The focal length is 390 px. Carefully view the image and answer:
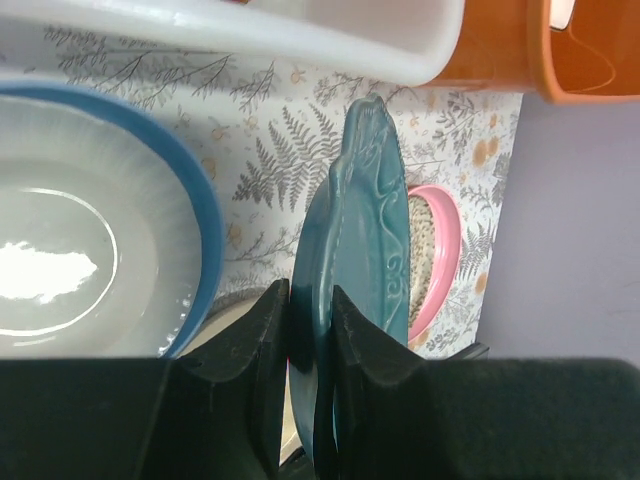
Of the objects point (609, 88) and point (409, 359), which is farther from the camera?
point (609, 88)

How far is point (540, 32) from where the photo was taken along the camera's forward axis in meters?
0.244

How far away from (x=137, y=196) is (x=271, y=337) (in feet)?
0.629

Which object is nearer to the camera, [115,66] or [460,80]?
[115,66]

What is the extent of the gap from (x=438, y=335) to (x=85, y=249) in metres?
0.531

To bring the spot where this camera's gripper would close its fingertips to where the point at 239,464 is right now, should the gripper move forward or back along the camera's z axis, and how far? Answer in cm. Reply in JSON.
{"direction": "back", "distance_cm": 9.0}

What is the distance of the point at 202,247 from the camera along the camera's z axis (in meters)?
0.277

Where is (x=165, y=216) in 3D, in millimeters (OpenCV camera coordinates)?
(-97, -18, 258)

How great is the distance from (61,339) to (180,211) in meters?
0.116

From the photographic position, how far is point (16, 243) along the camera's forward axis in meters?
0.228

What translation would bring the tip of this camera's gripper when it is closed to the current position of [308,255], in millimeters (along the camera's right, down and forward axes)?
(0, -14, -19)

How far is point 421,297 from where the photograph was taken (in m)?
0.500

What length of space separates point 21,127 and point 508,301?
0.753 meters

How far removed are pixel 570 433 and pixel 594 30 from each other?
65.7 centimetres

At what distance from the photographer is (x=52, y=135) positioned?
20.5 centimetres

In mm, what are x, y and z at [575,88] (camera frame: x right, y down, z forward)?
(337, -199, 496)

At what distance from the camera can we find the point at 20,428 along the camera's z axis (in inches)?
1.20

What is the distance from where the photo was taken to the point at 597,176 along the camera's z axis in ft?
1.959

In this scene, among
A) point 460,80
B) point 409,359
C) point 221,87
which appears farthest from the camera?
point 460,80

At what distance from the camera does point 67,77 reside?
22.5cm

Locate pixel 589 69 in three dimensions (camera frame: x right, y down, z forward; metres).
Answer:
(0.359, -0.225, 0.501)

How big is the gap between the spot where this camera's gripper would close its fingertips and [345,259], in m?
0.033

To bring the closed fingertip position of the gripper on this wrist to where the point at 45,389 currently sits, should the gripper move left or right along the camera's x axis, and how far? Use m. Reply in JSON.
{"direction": "left", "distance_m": 0.021}

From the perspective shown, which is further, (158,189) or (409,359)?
(158,189)

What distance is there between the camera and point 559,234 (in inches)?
25.43

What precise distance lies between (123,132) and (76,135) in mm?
23

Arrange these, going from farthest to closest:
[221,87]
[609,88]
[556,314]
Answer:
[556,314], [609,88], [221,87]
